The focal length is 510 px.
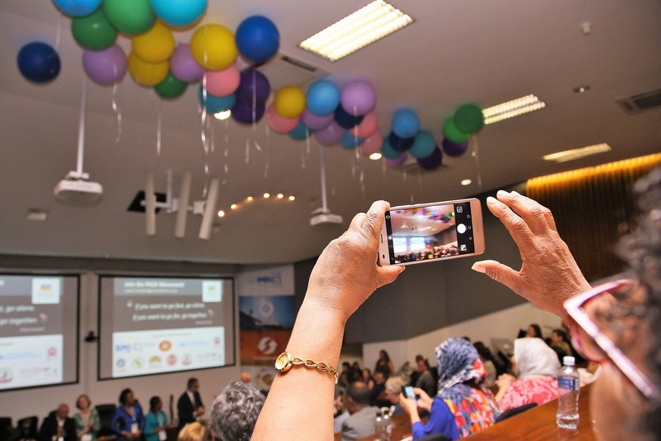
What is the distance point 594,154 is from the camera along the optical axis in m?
6.96

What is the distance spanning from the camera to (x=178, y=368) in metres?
8.97

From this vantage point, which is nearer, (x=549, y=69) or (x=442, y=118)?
(x=549, y=69)

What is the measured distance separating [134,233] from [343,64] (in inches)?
179

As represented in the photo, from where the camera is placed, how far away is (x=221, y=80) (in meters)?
3.54

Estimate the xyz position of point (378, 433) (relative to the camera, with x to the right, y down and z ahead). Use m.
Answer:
(0.26, 1.14, 2.70)

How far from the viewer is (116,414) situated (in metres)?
6.73

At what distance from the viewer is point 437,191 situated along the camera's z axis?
7.68 metres

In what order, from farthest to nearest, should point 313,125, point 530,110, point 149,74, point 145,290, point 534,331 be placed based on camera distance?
point 145,290 > point 534,331 > point 530,110 > point 313,125 > point 149,74

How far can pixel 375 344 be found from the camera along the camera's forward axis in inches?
371

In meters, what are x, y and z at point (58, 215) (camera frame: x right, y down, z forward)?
(-3.40, -0.06, 6.30)

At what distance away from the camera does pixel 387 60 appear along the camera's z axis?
4156 mm

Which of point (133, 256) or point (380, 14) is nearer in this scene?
point (380, 14)

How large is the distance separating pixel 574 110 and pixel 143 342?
24.1 ft

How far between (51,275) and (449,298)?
685 cm

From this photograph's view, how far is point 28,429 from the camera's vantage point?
6422mm

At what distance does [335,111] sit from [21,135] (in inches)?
118

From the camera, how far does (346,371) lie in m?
8.68

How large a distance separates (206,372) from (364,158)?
559 cm

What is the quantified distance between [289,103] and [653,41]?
9.90ft

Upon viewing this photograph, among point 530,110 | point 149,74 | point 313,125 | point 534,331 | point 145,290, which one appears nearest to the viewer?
point 149,74

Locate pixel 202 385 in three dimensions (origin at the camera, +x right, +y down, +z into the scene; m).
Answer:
(-2.37, 3.06, 9.36)
